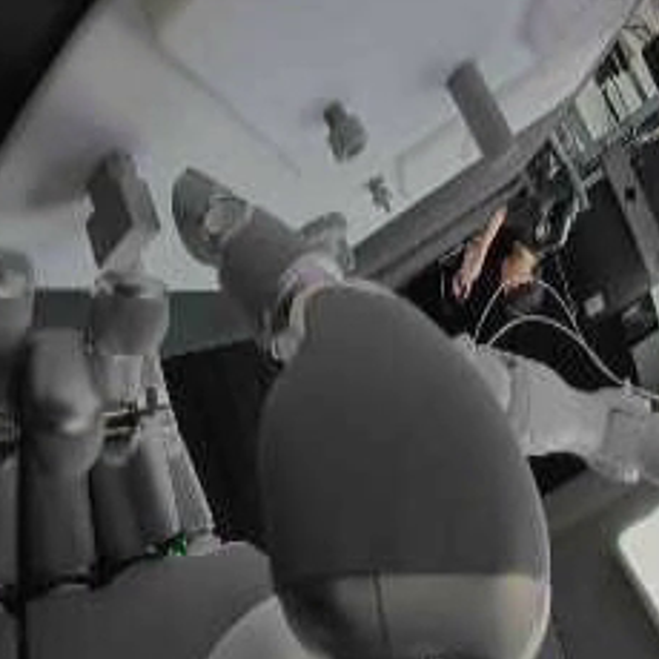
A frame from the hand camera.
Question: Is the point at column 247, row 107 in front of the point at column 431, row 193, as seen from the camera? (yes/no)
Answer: Yes.

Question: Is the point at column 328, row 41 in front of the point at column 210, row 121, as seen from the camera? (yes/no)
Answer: Yes.

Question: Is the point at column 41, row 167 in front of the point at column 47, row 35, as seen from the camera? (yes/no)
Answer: No.

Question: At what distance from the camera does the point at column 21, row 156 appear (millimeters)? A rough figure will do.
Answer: Approx. 75 millimeters.

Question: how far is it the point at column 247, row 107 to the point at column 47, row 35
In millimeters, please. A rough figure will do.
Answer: Approx. 55 millimeters.

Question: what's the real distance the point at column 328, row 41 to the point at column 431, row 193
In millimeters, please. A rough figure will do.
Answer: Approx. 378 millimeters.

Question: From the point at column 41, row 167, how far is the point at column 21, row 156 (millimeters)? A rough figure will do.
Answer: Approx. 8 millimeters.

